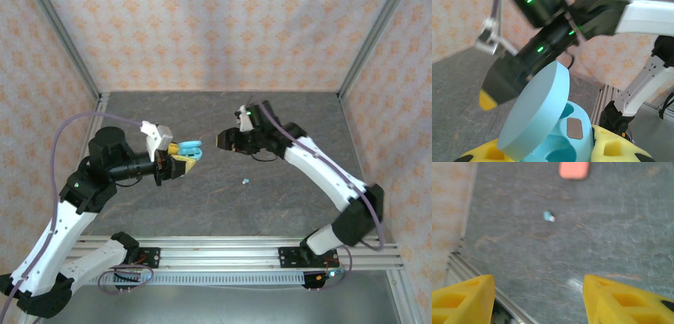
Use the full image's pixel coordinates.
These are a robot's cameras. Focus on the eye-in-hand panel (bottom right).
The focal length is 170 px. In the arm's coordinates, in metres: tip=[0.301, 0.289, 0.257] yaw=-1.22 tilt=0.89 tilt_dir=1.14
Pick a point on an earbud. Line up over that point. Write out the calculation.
Earbud: pixel (548, 216)
Going straight down, the gripper lands at: (635, 254)
Offset right in the picture ≈ -0.160 m
Offset up in the picture ≈ 0.073 m
Picture right, in the arm's axes = (cos(yaw), sin(yaw)) = (cos(-1.22), sin(-1.22)) = (0.344, -0.939)
Picture up, in the arm's axes = (-sin(yaw), cos(yaw)) = (0.939, 0.344)
Move = offset right · picture right + offset up · picture up = -0.160 · (0.344, -0.939) + 0.073 · (0.939, 0.344) = (0.014, 0.175) m
New position = tip + move = (0.301, 0.289) + (0.014, 0.175) = (0.315, 0.464) m
Distance to move = √(0.014² + 0.175²) = 0.176 m
Lined up already (within 0.02 m)? 0.176 ≥ 0.02, so no
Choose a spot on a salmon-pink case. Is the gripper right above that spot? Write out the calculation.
Salmon-pink case: pixel (574, 166)
Going straight down, the gripper lands at: (635, 254)
Offset right in the picture ≈ -0.089 m
Offset up in the picture ≈ 0.162 m
Picture right, in the arm's axes = (cos(yaw), sin(yaw)) = (cos(-1.22), sin(-1.22)) = (0.344, -0.939)
Picture up, in the arm's axes = (-sin(yaw), cos(yaw)) = (0.939, 0.344)
Move = offset right · picture right + offset up · picture up = -0.089 · (0.344, -0.939) + 0.162 · (0.939, 0.344) = (0.122, 0.139) m
New position = tip + move = (0.301, 0.289) + (0.122, 0.139) = (0.423, 0.428) m
Distance to move = √(0.122² + 0.139²) = 0.185 m
Lined up (within 0.02 m)? 0.185 ≥ 0.02, so no
